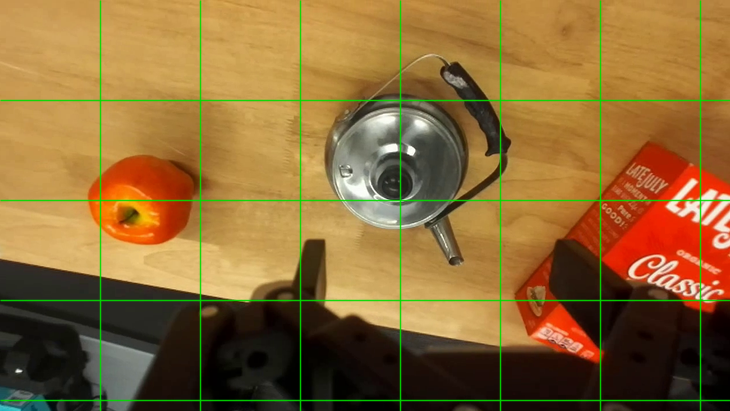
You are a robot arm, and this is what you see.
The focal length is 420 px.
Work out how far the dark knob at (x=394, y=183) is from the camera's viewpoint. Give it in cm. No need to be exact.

30

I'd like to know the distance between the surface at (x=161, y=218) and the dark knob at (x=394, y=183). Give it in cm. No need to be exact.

19

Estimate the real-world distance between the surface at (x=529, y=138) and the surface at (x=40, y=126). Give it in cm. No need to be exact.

45

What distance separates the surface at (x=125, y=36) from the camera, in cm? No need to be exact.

35

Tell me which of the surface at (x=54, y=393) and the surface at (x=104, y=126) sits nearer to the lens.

surface at (x=104, y=126)

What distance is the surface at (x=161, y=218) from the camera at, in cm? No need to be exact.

34

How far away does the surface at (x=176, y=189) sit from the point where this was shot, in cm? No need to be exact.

36

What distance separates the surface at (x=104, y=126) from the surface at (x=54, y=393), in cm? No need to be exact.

83

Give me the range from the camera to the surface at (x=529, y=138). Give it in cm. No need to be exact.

37

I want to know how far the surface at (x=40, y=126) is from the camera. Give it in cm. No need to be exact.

40

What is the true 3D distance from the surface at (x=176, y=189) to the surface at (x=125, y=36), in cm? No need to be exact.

13

